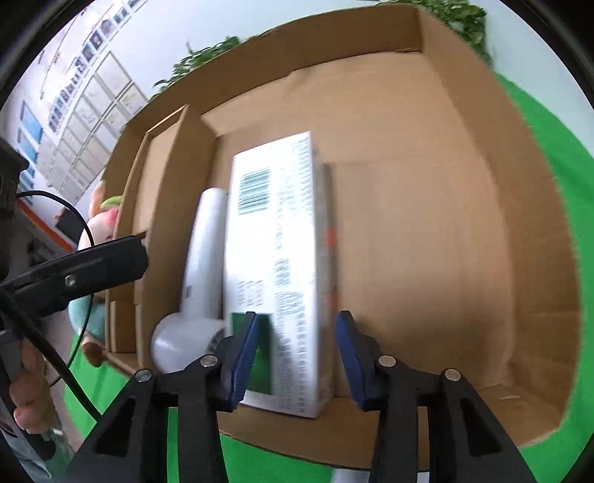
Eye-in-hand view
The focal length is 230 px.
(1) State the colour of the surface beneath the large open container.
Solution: Bright green.
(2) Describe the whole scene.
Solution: An open cardboard box sits on a green surface, holding a white printed package and a white object with a cylindrical part beside it. Black gripper fingers reach in from the bottom of the view, and a hand is partly visible at the left edge. Green leaves and a pale wall with rows of pictures or papers can be seen in the background.
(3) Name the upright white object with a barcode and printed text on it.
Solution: A white packaging box.
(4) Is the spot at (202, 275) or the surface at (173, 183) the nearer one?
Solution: The spot at (202, 275).
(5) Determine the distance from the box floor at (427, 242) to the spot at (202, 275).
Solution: ~14.9 centimetres.
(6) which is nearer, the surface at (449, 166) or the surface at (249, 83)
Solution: The surface at (449, 166).
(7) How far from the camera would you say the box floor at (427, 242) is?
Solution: ~12.9 centimetres.
